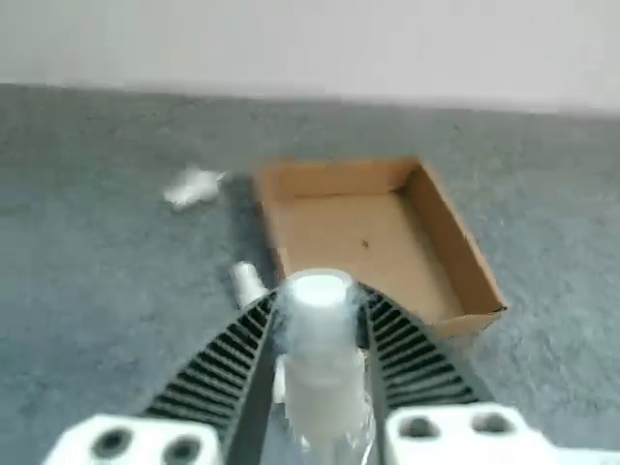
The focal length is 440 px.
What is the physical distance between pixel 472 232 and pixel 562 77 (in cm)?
26.9

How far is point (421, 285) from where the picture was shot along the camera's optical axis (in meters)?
0.336

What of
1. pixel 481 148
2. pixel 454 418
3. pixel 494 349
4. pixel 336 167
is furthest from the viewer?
pixel 481 148

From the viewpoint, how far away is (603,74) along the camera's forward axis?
50.9cm

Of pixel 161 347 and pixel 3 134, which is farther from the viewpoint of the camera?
pixel 3 134

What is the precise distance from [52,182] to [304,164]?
7.64 inches

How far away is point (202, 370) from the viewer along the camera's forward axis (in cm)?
9.8

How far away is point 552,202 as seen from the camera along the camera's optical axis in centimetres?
41.1

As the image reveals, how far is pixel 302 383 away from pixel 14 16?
42.6 cm

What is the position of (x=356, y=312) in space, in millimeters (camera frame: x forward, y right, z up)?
(119, 13, -22)

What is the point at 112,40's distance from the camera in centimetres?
41.1

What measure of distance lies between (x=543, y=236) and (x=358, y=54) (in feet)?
0.833

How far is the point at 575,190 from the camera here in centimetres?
42.5

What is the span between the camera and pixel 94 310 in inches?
11.36

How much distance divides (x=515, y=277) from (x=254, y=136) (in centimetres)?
25.3

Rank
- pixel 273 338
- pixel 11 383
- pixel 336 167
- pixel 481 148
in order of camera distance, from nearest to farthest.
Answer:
pixel 273 338 → pixel 11 383 → pixel 336 167 → pixel 481 148

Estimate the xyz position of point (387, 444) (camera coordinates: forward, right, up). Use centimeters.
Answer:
(7.4, 1.3, -3.6)

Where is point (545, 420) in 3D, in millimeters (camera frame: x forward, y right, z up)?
(298, 160, -128)

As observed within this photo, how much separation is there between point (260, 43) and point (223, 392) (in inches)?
16.12

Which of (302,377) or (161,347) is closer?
(302,377)

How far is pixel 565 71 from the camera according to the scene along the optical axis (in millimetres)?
500

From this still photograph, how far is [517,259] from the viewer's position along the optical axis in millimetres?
368

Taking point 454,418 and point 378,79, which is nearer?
point 454,418
